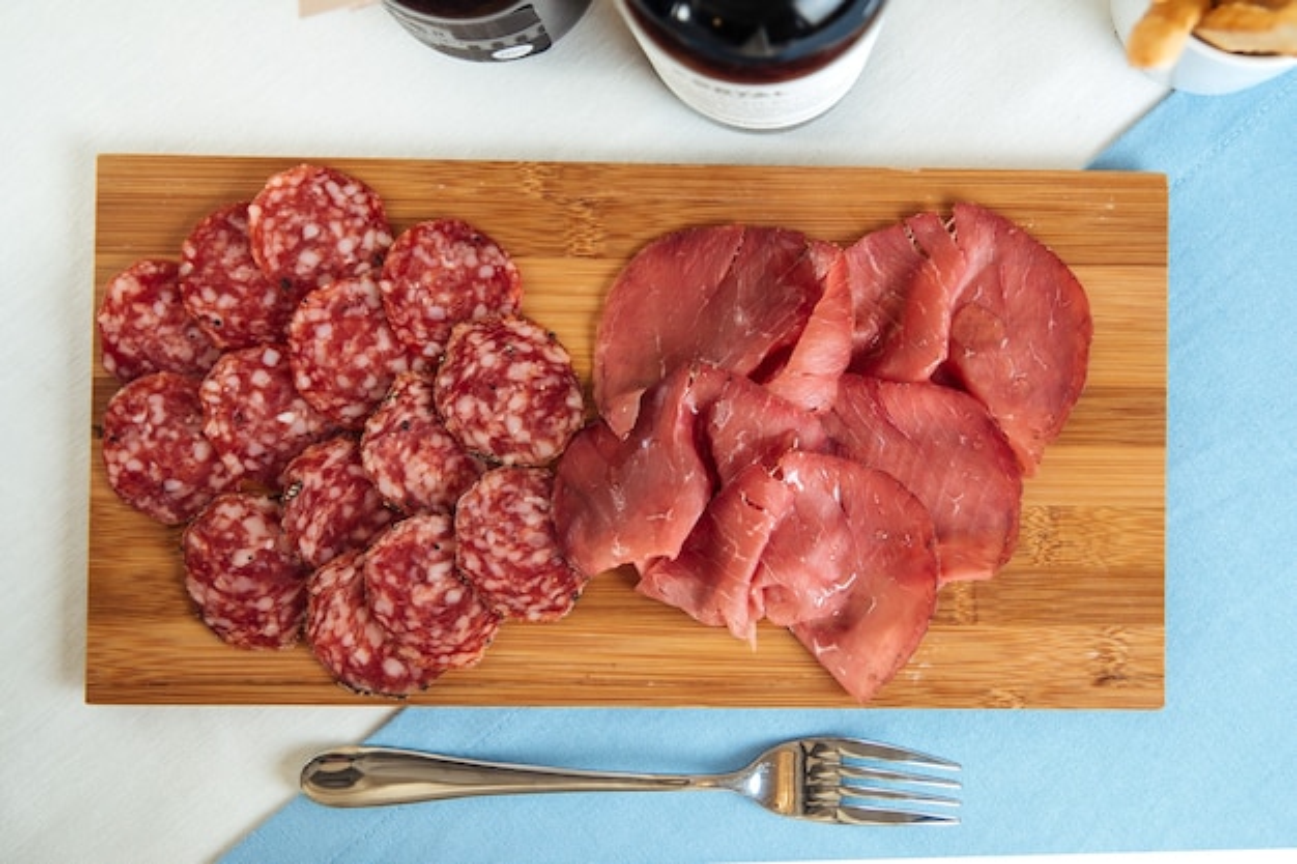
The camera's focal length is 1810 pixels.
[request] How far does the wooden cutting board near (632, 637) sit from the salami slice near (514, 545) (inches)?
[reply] 1.9in.
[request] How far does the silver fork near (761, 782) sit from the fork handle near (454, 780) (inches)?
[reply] 3.7in.
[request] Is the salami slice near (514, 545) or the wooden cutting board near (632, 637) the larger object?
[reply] The wooden cutting board.
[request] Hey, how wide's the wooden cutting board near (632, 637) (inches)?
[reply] 6.3in.
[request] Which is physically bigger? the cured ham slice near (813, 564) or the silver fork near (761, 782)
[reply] The silver fork.
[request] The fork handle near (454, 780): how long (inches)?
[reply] 4.9in.
